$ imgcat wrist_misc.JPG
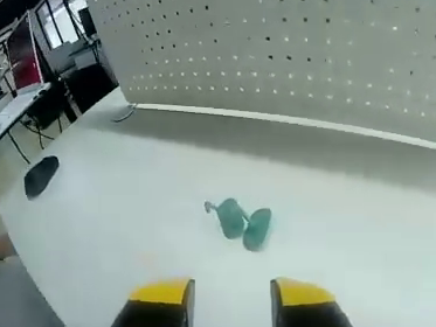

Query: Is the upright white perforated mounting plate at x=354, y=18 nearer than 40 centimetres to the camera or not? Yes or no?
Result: yes
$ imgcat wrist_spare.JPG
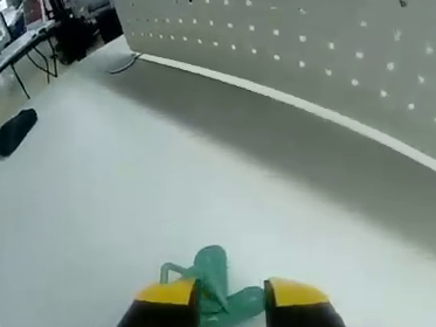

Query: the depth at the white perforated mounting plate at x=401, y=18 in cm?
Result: around 10.8 centimetres
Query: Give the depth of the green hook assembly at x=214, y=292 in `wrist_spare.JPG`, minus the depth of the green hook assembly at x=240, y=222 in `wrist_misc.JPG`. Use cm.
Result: -10.9 centimetres
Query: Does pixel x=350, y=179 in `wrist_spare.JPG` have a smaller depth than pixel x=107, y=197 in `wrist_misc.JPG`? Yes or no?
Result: yes
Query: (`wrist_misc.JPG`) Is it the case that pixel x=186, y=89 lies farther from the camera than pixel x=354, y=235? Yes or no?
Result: yes
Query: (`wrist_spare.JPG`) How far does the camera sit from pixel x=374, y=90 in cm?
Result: around 16.3 centimetres
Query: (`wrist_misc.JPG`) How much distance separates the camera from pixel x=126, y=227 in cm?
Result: around 27.6 centimetres
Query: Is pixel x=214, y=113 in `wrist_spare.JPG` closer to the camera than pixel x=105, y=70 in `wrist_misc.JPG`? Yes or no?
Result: yes
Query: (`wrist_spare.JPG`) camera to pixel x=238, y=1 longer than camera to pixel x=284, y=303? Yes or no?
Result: yes
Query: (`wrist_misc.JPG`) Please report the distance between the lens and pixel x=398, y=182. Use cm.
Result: around 22.5 centimetres
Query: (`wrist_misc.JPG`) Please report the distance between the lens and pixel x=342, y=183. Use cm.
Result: around 24.8 centimetres
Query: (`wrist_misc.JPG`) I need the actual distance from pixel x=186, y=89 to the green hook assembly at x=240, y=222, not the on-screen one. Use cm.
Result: around 26.2 centimetres
